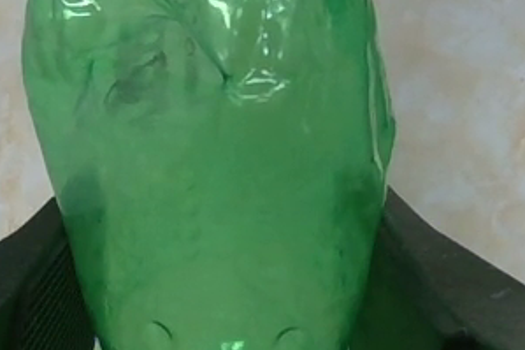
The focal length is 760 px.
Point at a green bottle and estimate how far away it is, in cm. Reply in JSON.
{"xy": [208, 80], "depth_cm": 9.2}
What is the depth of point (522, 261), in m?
0.273
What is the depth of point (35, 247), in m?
0.101
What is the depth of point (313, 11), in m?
0.094
